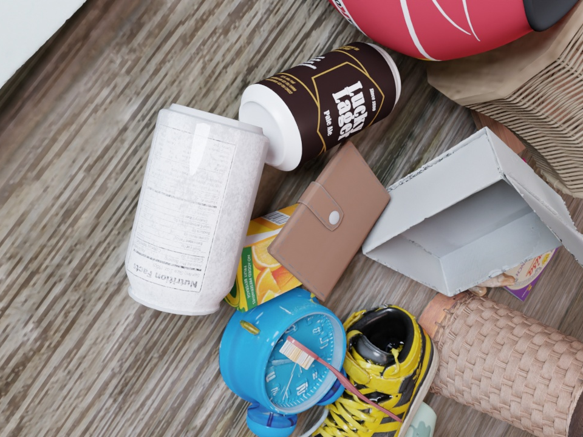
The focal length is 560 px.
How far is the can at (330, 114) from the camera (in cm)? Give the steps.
Endpoints: (262, 132), (393, 60)
Physical span ≈ 12.3 cm
Apparent span = √((393 − 262)² + (132 − 60)²) = 149 px
Depth = focal length × physical span ÷ apparent span = 560 × 12.3 ÷ 149 = 46.2 cm
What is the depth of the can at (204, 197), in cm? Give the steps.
Endpoints: (217, 114), (168, 312)
Physical span ≈ 14.6 cm
Apparent span = √((217 − 168)² + (312 − 114)²) = 204 px
Depth = focal length × physical span ÷ apparent span = 560 × 14.6 ÷ 204 = 40.1 cm
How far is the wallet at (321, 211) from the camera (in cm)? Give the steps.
Endpoints: (367, 163), (293, 276)
Physical span ≈ 11.8 cm
Apparent span = √((367 − 293)² + (276 − 163)²) = 135 px
Depth = focal length × physical span ÷ apparent span = 560 × 11.8 ÷ 135 = 48.9 cm
